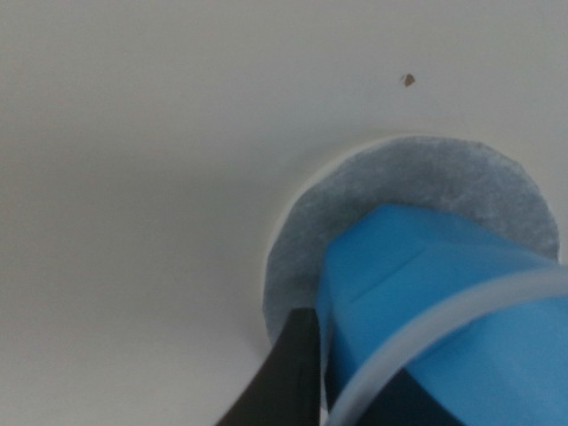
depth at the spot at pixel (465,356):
17 centimetres
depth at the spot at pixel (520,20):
14 centimetres
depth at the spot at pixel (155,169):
14 centimetres
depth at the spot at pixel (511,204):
16 centimetres
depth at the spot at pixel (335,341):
12 centimetres
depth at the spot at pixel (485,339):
17 centimetres
